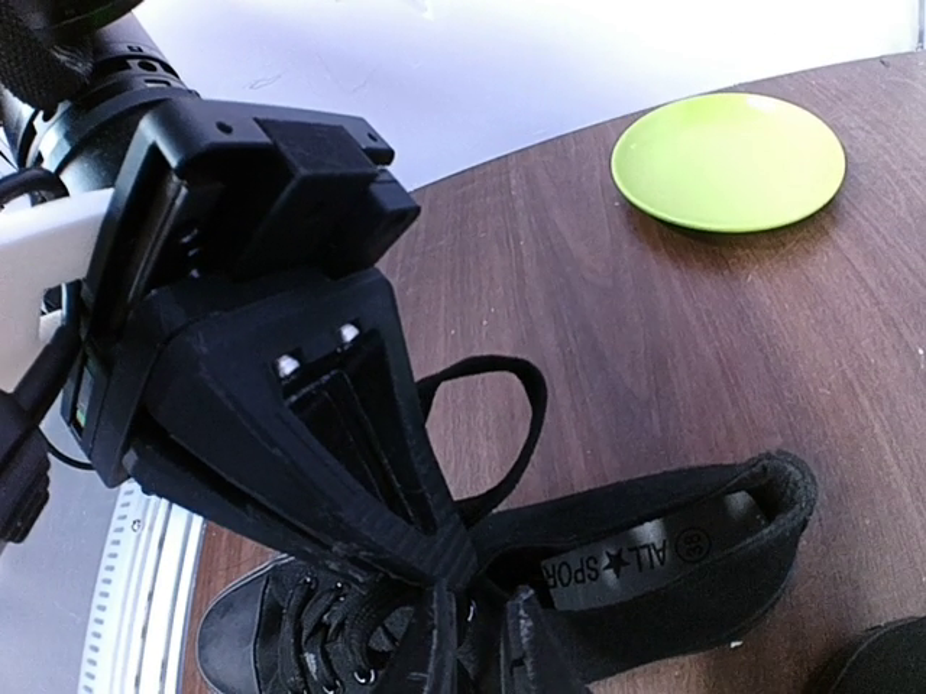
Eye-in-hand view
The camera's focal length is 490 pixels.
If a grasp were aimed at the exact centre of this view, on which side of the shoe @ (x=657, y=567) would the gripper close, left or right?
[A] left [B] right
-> [A]
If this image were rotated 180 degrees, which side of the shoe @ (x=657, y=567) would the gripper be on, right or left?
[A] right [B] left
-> [A]
